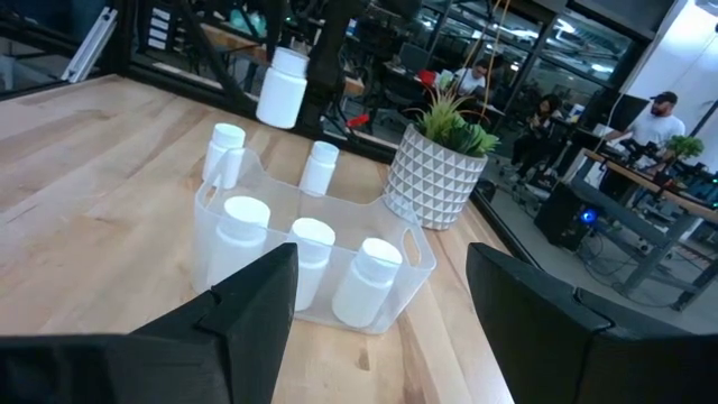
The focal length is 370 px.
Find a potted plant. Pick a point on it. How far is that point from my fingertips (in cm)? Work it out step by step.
Where the fingertips would meet: pixel (391, 263), depth ≈ 10.9 cm
Potted plant: pixel (440, 161), depth ≈ 51.0 cm
Forward = object depth - fingertip depth = 51.0 - 10.9 = 40.1 cm
Right of the fingertips ≈ 10.8 cm
Down from the fingertips ≈ -7.5 cm
Total distance = √(forward² + right² + down²) = √(40.1² + 10.8² + (-7.5)²) = 42.2 cm
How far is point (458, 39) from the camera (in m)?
4.08
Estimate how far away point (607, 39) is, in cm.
426.0
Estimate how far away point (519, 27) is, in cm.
414.2
